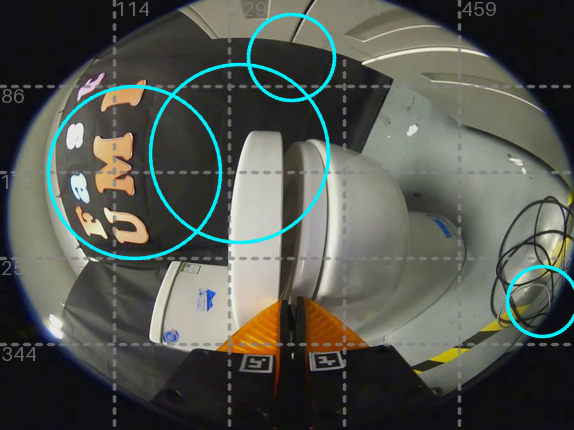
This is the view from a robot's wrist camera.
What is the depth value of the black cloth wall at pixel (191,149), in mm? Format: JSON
{"answer_mm": 886}
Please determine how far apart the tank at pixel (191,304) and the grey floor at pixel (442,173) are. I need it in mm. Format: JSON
{"answer_mm": 926}
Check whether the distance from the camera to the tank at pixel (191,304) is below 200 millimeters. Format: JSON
{"answer": false}
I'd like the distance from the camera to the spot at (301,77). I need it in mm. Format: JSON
{"answer_mm": 729}
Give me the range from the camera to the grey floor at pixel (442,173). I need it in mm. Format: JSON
{"answer_mm": 454}
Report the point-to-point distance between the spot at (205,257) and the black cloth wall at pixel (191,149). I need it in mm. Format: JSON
{"answer_mm": 963}
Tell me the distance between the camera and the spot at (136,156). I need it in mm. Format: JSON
{"answer_mm": 813}
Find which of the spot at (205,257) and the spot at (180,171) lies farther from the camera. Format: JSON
{"answer": "spot at (205,257)"}
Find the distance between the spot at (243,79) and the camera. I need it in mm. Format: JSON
{"answer_mm": 695}
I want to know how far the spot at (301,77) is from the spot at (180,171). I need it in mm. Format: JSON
{"answer_mm": 876}
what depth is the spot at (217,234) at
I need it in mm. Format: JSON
{"answer_mm": 1295}
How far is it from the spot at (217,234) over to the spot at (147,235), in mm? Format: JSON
{"answer_mm": 578}
